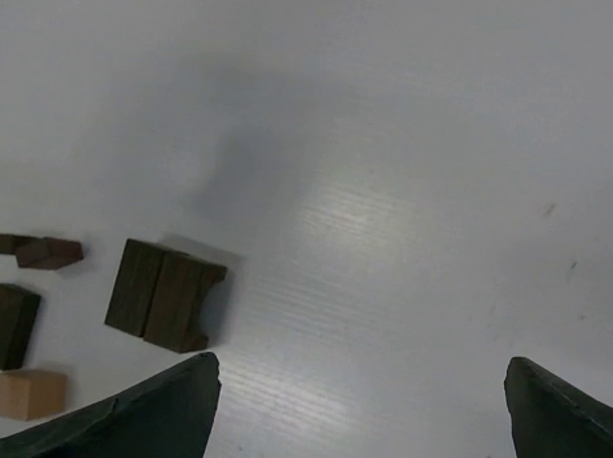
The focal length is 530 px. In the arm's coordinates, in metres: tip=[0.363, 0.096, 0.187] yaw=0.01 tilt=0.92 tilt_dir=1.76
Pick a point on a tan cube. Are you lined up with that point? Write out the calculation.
Tan cube: pixel (29, 394)
Where the gripper would land if it went straight down: (439, 339)
Gap right in the image ≈ -0.275 m
Gap up in the image ≈ -0.040 m
Image right, in the arm's axes = (cos(yaw), sin(yaw)) = (cos(0.01), sin(0.01)) = (1.000, 0.010)
Image up, in the arm's axes = (-sin(yaw), cos(yaw)) = (-0.010, 1.000)
Move = gap right × image right + gap up × image up = -0.275 × (1.000, 0.010) + (-0.040) × (-0.010, 1.000) = (-0.275, -0.043) m
Target = tip + move = (0.363, 0.096) + (-0.275, -0.043) = (0.088, 0.053) m
Distance to move = √((-0.275)² + (-0.043)²) = 0.278 m
Lined up (within 0.02 m)? 0.278 ≥ 0.02, so no
